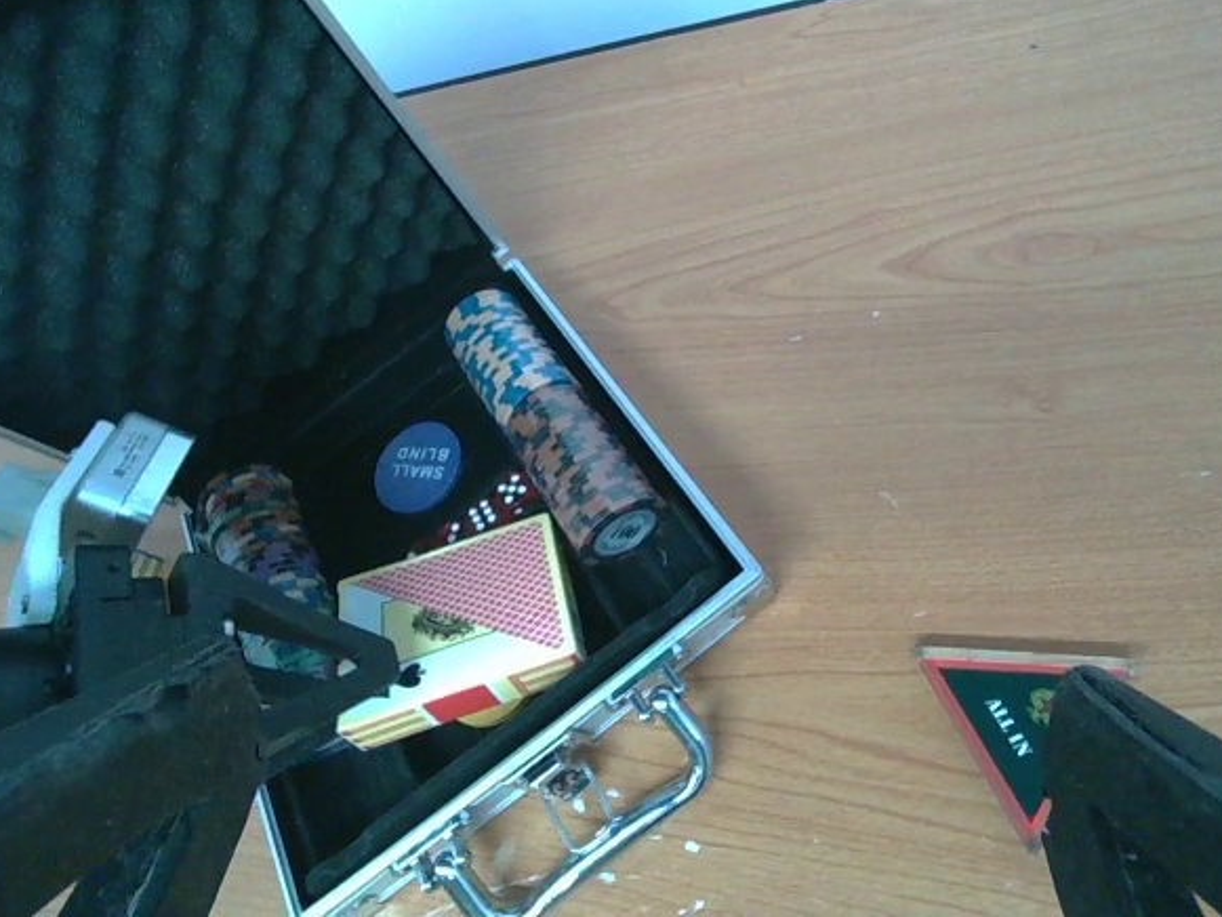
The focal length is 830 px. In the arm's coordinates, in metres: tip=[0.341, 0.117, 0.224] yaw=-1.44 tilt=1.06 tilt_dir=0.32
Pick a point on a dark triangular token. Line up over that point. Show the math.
Dark triangular token: at (993, 690)
Where the gripper would land: (868, 824)
Error right in the image ≈ 0.045 m
Error up in the image ≈ 0.037 m
Image right, in the arm's axes = (cos(yaw), sin(yaw)) = (cos(-1.44), sin(-1.44)) = (0.130, -0.991)
Image up, in the arm's axes = (-sin(yaw), cos(yaw)) = (0.991, 0.130)
Move = error right * image right + error up * image up = 0.045 * (0.130, -0.991) + 0.037 * (0.991, 0.130) = (0.043, -0.040) m
New position = tip + move = (0.341, 0.117) + (0.043, -0.040) = (0.384, 0.077) m
Length of the move = sqrt(0.043^2 + (-0.040)^2) = 0.059 m
Lined up before the move (within 0.02 m)? 0.059 >= 0.02, so no
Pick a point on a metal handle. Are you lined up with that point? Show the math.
Metal handle: at (451, 869)
Where the gripper would land: (868, 824)
Error right in the image ≈ -0.140 m
Error up in the image ≈ -0.012 m
Image right, in the arm's axes = (cos(yaw), sin(yaw)) = (cos(-1.44), sin(-1.44)) = (0.130, -0.991)
Image up, in the arm's axes = (-sin(yaw), cos(yaw)) = (0.991, 0.130)
Move = error right * image right + error up * image up = -0.140 * (0.130, -0.991) + (-0.012) * (0.991, 0.130) = (-0.030, 0.137) m
New position = tip + move = (0.341, 0.117) + (-0.030, 0.137) = (0.311, 0.254) m
Length of the move = sqrt((-0.030)^2 + 0.137^2) = 0.140 m
Lined up (within 0.02 m)? 0.140 >= 0.02, so no
